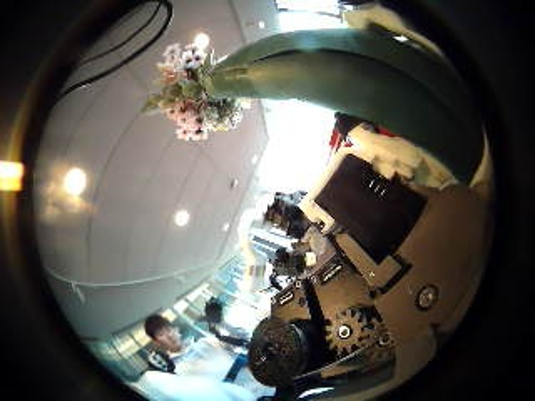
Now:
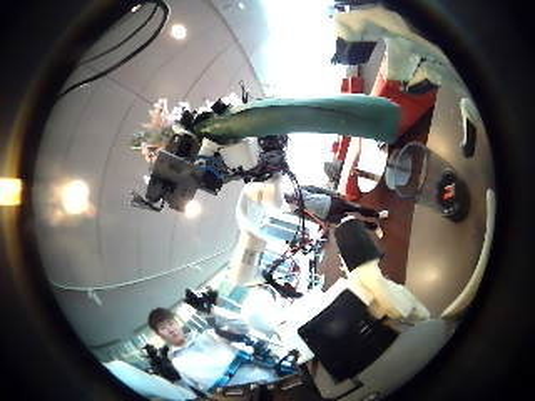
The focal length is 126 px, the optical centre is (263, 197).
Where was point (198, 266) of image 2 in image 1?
[182, 276]
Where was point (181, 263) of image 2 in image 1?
[166, 271]
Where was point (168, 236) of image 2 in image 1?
[157, 242]
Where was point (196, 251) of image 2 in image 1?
[182, 261]
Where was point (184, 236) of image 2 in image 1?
[172, 244]
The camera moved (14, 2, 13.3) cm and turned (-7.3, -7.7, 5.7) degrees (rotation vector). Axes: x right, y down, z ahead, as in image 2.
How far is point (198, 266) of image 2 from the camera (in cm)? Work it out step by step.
Match in image 1: (182, 276)
Lens distortion: too large to triangulate
Depth by eye ≈ 204.5 cm
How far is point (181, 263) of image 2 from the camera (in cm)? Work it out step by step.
Match in image 1: (166, 271)
Lens distortion: too large to triangulate
Depth by eye ≈ 167.5 cm
